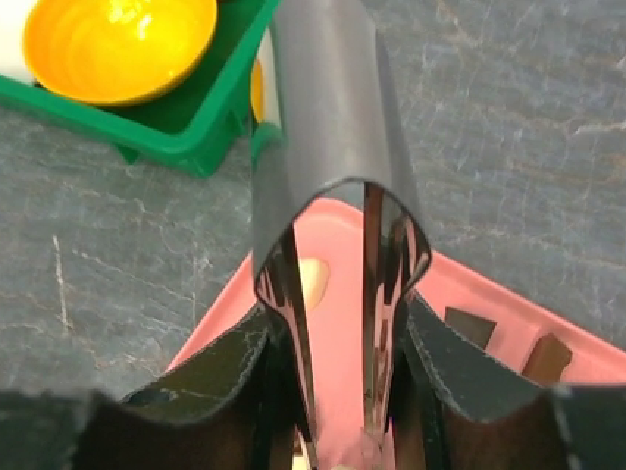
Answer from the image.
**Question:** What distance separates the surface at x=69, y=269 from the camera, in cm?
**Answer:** 36.4 cm

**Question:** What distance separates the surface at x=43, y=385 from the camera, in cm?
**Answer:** 33.8 cm

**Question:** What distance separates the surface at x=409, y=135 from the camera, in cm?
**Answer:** 37.3 cm

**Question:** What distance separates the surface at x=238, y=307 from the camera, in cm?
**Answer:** 33.7 cm

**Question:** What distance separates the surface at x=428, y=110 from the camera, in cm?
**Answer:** 37.9 cm

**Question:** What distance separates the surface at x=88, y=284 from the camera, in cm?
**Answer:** 35.9 cm

